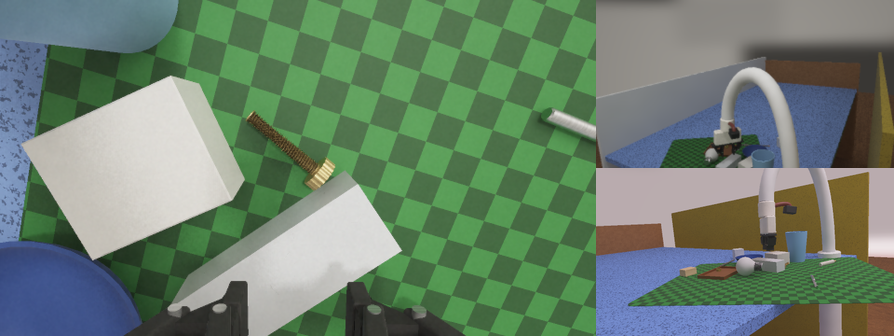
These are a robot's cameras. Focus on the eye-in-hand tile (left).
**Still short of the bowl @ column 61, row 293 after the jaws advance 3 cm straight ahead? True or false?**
true

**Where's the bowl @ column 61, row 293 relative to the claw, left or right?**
left

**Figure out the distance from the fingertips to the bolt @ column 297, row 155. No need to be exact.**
8 cm

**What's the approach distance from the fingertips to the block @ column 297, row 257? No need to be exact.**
3 cm

